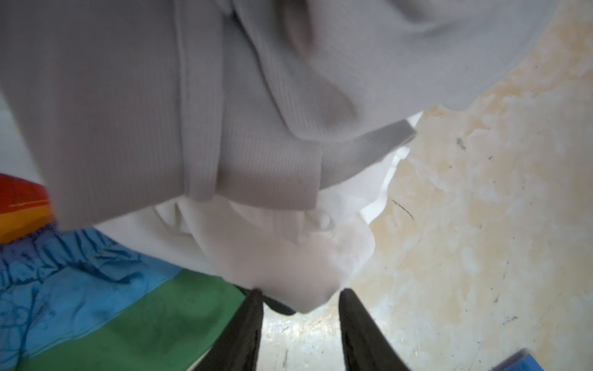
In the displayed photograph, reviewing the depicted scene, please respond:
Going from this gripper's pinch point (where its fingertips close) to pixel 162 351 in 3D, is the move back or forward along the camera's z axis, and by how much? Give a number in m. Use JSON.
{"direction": "forward", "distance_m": 0.020}

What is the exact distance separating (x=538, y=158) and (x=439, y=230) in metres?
0.119

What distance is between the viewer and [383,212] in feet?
0.532

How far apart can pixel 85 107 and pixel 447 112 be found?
8.48 inches

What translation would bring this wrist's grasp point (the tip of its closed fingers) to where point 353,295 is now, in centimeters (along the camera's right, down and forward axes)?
(2.3, -0.7, -0.6)

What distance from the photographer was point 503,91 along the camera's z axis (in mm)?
183

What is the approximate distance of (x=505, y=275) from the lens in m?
0.183

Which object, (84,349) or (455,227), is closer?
(84,349)

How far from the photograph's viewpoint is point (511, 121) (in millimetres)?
184

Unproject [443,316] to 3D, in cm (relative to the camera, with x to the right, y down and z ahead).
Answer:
(11.9, 10.2, 17.2)

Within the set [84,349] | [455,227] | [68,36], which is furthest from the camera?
[455,227]

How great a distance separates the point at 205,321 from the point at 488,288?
22.6 cm

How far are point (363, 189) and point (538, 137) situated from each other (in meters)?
0.222

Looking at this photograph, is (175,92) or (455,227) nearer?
(175,92)

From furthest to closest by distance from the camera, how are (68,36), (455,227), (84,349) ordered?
(455,227) → (84,349) → (68,36)

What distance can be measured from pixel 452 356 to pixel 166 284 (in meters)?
0.226

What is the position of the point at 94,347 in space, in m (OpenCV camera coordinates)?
(-0.106, 0.078, 0.106)

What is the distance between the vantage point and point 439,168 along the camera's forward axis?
6.75 inches

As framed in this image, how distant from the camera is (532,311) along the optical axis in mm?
188

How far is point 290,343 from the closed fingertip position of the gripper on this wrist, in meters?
0.079

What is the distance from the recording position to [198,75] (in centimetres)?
4.6

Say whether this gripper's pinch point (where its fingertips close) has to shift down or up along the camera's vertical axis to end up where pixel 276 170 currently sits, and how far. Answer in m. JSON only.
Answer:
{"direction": "up", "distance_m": 0.055}

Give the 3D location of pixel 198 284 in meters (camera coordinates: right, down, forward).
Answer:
(-0.059, 0.054, 0.119)

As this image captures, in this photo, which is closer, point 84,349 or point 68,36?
point 68,36

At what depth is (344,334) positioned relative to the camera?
8.5cm

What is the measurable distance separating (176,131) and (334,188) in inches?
2.14

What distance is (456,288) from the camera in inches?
6.85
